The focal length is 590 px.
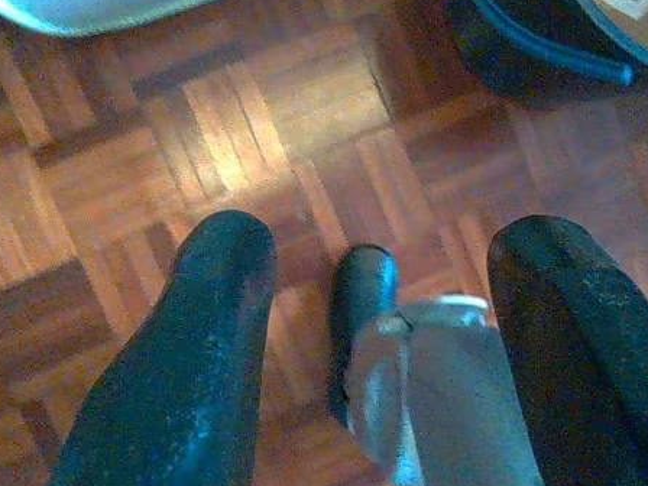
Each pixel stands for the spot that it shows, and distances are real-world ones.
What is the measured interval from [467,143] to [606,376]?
623 millimetres

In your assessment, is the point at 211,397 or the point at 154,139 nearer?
the point at 211,397

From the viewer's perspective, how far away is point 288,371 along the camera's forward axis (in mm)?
680

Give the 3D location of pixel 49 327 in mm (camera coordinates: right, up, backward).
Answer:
(-311, -95, -682)

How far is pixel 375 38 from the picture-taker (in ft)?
2.126

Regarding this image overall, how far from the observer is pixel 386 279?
0.638m

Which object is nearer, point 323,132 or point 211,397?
point 211,397

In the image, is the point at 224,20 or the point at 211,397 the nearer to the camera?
the point at 211,397

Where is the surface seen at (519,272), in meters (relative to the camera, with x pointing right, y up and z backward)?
(0.031, -0.005, -0.092)

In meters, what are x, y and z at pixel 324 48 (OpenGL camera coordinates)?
(0.001, 0.218, -0.650)

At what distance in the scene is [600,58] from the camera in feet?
1.321

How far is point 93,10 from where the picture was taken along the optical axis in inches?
21.77

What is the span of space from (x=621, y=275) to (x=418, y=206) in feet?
1.935

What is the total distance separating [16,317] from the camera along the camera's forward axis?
68.3 cm

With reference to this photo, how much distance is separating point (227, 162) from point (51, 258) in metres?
0.228

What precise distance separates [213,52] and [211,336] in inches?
25.00

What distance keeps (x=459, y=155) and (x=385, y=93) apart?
10.9cm

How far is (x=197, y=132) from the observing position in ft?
2.167

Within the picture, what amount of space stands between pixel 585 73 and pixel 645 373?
1.353 feet

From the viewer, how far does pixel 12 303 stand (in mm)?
682

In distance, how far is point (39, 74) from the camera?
65.9 centimetres
